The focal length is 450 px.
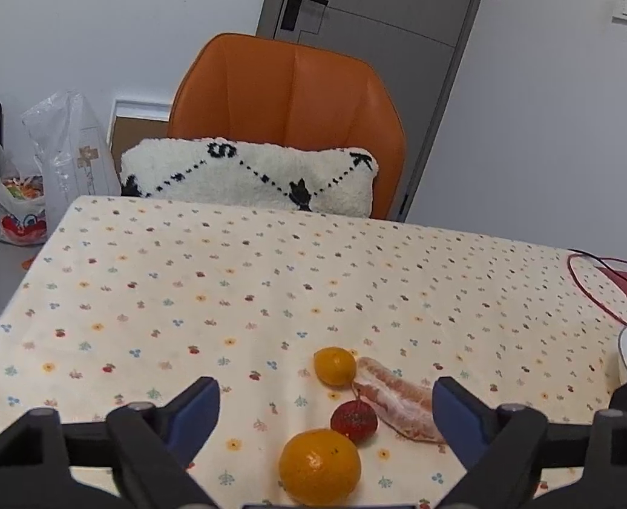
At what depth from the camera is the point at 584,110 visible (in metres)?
1.154

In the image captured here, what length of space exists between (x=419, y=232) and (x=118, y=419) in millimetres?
480

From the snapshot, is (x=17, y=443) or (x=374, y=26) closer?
(x=17, y=443)

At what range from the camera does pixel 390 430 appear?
252mm

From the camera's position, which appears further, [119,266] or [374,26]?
[374,26]

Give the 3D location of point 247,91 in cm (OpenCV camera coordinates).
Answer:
(-12.7, -31.3, 81.8)

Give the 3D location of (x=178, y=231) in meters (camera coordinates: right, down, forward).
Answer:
(-0.122, -0.021, 0.397)

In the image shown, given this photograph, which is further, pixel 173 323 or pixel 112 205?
pixel 112 205

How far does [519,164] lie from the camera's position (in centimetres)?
143.9

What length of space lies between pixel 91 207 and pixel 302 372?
26.6 cm

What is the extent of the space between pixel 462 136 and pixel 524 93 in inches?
15.18

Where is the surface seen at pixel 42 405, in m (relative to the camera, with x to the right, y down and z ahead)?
(-0.147, 0.079, 0.200)

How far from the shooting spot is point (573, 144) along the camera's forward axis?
1201 mm

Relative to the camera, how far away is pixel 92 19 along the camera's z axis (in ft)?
4.550

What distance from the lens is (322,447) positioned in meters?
0.193

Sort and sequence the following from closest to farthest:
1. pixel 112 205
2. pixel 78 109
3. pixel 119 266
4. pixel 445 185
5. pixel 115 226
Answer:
pixel 119 266
pixel 115 226
pixel 112 205
pixel 78 109
pixel 445 185

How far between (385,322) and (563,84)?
4.324 feet

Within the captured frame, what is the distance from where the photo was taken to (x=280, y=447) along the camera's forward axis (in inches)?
8.74

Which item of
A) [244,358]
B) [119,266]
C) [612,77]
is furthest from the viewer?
[612,77]

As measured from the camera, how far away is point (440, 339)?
347mm

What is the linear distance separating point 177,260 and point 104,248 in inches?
2.48

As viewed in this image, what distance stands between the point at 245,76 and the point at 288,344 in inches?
25.91

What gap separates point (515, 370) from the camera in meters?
0.332
